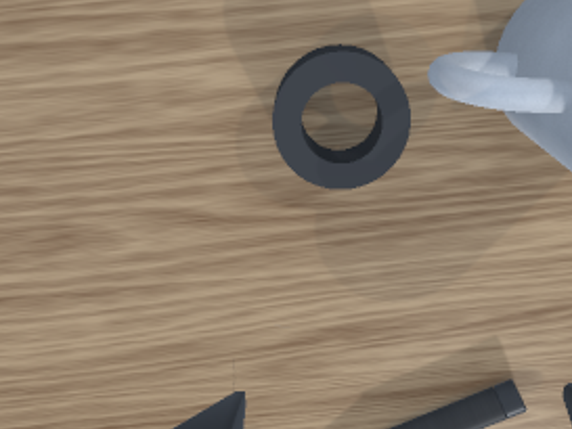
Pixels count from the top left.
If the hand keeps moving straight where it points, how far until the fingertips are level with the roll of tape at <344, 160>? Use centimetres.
10.0
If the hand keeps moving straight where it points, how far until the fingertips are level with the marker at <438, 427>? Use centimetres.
9.8
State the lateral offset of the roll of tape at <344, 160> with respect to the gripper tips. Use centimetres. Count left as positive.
+1.5
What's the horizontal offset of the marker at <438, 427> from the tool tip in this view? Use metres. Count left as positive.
-0.036
